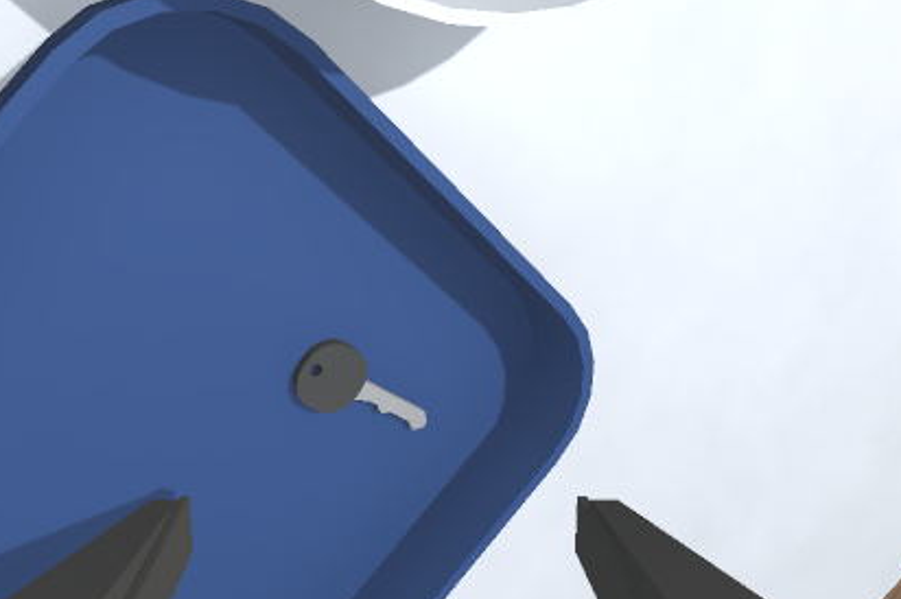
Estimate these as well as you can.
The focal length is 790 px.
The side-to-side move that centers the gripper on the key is 11 mm to the left.
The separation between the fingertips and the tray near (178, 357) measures 102 mm.
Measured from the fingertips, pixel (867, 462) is 356 mm away.
